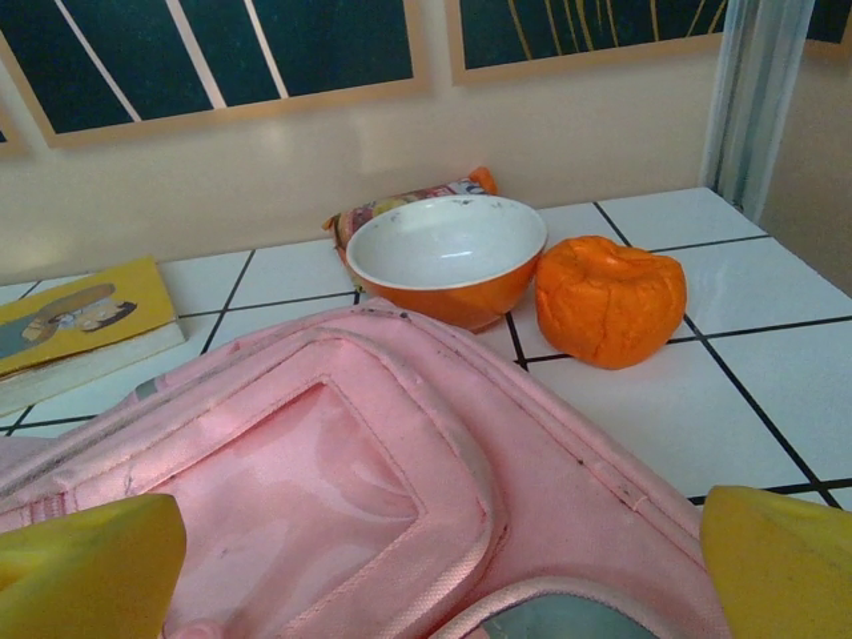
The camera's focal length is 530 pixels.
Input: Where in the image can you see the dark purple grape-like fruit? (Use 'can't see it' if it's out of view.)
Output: can't see it
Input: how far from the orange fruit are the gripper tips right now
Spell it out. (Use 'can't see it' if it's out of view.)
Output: nineteen centimetres
